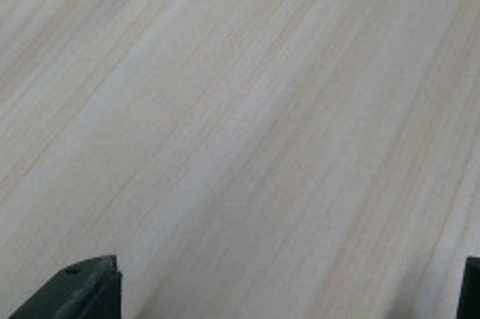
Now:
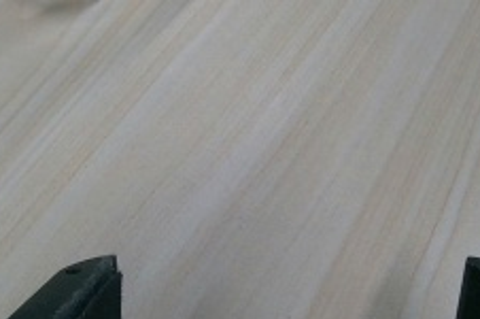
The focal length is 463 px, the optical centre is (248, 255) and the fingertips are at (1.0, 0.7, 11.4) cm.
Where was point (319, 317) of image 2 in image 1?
out of view
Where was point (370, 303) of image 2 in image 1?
[373, 314]
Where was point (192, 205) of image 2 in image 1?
[167, 204]
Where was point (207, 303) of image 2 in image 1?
[185, 317]
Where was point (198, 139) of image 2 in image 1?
[173, 127]
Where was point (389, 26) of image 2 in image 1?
out of view
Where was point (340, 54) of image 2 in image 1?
[333, 27]
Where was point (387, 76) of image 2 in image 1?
[386, 51]
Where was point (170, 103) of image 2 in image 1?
[140, 85]
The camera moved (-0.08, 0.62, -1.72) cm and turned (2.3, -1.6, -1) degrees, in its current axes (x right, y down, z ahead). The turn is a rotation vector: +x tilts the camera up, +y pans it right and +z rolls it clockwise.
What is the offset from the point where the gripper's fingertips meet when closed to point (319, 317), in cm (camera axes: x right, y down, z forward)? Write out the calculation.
Same point in image 1: out of view, so can't triangulate
Depth ≈ 12.6 cm
Right of the camera = (x - centre x) * depth / focal length = (319 - 248) * 12.6 / 463 = 1.9 cm
Down from the camera = (y - centre y) * depth / focal length = (317 - 255) * 12.6 / 463 = 1.7 cm
From the fingertips = (right, down, depth) - fingertips = (1.9, 1.7, 12.6) - (1.0, 0.7, 11.4) = (0.9, 1.0, 1.2) cm
Between the fingers? maybe
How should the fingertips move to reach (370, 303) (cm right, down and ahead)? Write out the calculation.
Same point in image 1: (373, 314)
Lens distortion: small
Without the rotation = (373, 314) rotated by (-2.3, 1.6, 1) degrees = (387, 336)
Shift in y = 336 - 303 = 33 px
Pixels from centre = 336 - 255 = 81 px
Depth = (focal length * move down - pixels from centre * move ahead) / shift = (463 * 0.62 - 81 * (-1.72)) / 33 = (287.06 - (-139.32)) / 33 = 426.38 / 33 = 12.9 cm
Right of the camera = (x - centre x) * depth / focal length = (370 - 248) * 12.9 / 463 = 3.4 cm
Down from the camera = (y - centre y) * depth / focal length = (303 - 255) * 12.9 / 463 = 1.3 cm
From the fingertips = (right, down, depth) - fingertips = (3.4, 1.3, 12.9) - (1.0, 0.7, 11.4) = (2.4, 0.6, 1.5) cm
Between the fingers? maybe
